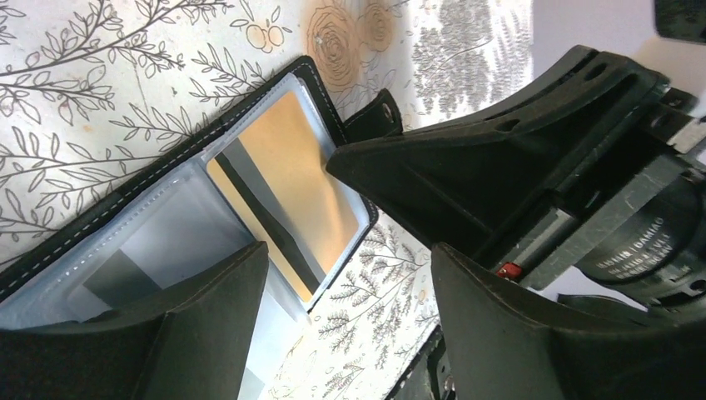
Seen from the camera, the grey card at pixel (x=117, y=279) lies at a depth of 107 mm.
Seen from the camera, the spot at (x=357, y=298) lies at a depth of 221 mm.
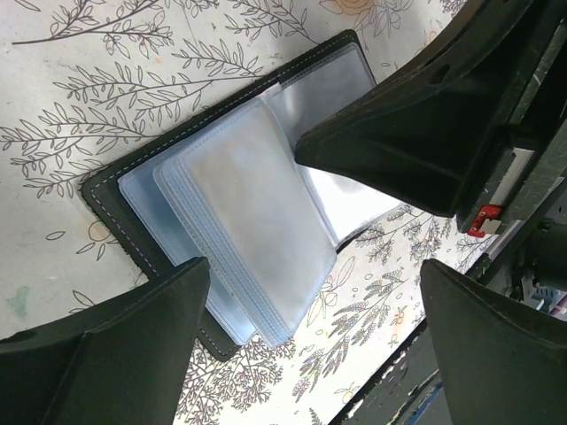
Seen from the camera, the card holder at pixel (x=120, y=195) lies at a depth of 157 mm.
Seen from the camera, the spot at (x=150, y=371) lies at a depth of 100 mm.
